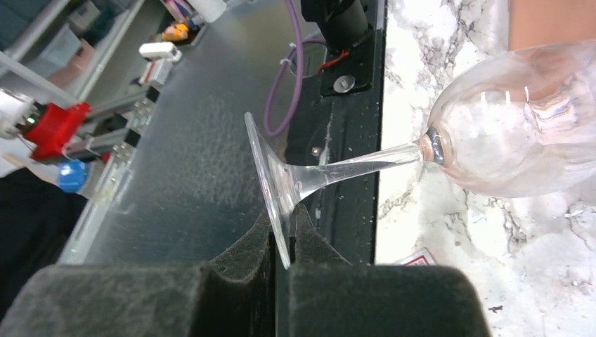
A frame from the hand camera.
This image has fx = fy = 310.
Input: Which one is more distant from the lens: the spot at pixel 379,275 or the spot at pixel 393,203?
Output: The spot at pixel 393,203
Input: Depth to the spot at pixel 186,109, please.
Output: Approx. 23.3 inches
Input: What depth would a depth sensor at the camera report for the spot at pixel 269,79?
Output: Approx. 19.6 inches
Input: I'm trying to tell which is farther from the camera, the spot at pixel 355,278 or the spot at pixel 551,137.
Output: The spot at pixel 551,137
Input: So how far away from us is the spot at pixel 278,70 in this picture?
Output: Approx. 19.7 inches
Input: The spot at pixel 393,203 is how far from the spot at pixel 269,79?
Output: Approx. 12.0 inches
